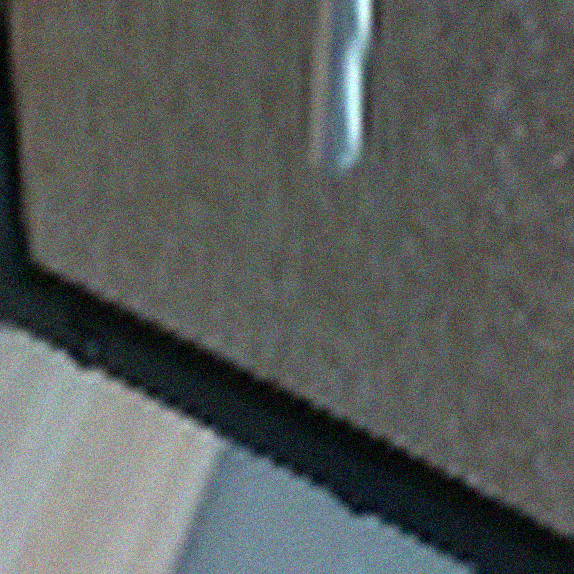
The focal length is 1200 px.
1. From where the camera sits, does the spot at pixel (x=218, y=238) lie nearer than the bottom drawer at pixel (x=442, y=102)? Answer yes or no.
no
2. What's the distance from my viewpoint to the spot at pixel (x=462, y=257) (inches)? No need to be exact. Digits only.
10
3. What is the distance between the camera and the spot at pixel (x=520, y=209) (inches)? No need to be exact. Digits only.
10
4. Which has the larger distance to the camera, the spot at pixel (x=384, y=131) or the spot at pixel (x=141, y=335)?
spot at pixel (x=141, y=335)
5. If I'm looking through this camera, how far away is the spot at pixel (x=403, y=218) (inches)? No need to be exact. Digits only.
10
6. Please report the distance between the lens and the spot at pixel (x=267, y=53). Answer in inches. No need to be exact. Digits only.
10
